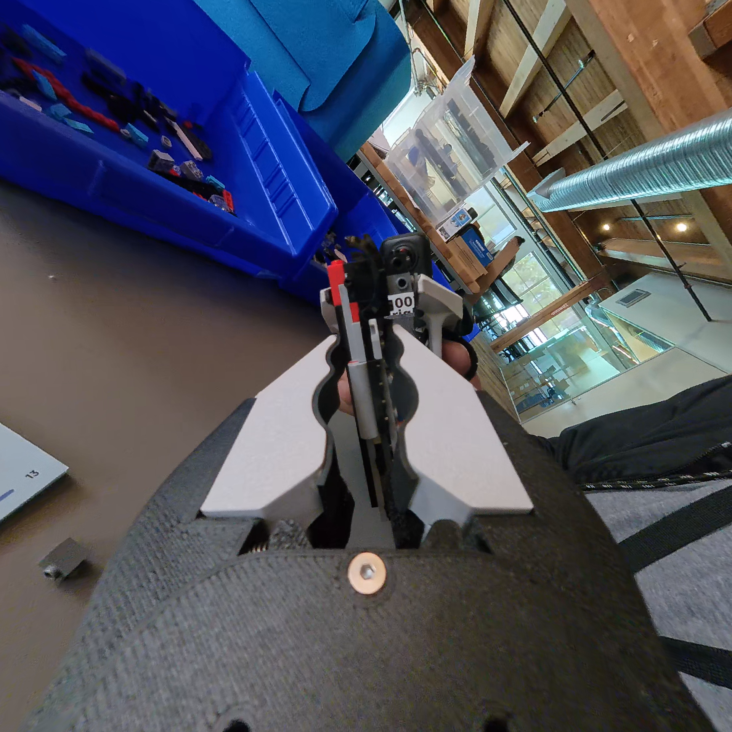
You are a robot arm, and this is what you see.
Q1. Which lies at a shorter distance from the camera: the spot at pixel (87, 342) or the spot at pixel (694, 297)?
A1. The spot at pixel (87, 342).

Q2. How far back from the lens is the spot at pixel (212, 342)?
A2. About 220 millimetres from the camera.

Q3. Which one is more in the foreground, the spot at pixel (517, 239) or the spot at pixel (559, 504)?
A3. I'd say the spot at pixel (559, 504).

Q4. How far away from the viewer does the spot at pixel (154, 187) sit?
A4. That's 188 millimetres.

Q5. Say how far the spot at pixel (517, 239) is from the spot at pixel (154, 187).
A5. My estimate is 1894 millimetres.

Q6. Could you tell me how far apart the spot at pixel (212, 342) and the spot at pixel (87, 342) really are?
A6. 70 millimetres

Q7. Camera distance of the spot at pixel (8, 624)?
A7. The spot at pixel (8, 624) sits about 95 millimetres away.

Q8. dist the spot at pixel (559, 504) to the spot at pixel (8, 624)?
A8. My estimate is 162 millimetres.

